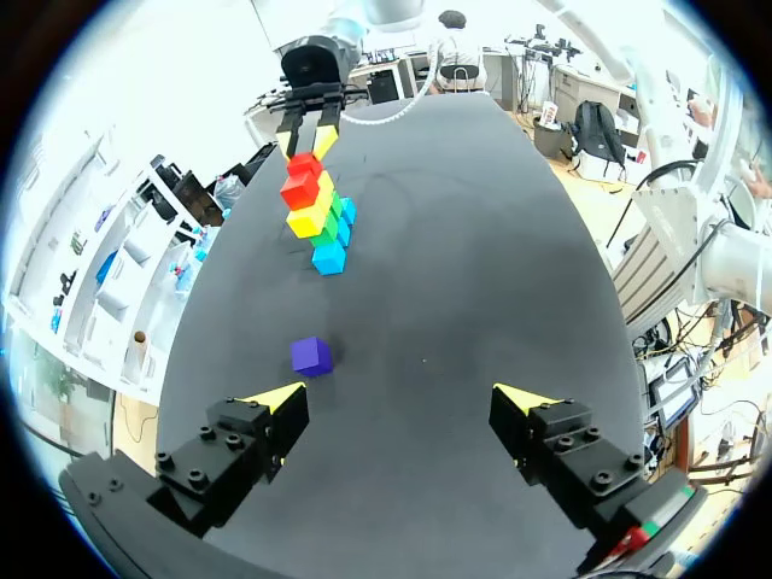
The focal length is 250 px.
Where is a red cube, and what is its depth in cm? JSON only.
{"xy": [302, 187], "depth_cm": 23.0}
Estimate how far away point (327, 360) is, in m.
0.245
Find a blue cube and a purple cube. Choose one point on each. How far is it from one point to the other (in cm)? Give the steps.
Blue cube: pixel (328, 259), depth ≈ 29.3 cm
Purple cube: pixel (311, 358), depth ≈ 22.8 cm
Gap across the image ≈ 10.3 cm
Depth gap = 29.3 - 22.8 = 6.5 cm
Distance = √(gap across the image² + depth gap²) = √(10.3² + 6.5²) = 12.2 cm
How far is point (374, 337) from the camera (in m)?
0.259
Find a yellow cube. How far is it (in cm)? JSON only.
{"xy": [306, 222], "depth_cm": 25.2}
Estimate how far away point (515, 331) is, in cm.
23.0
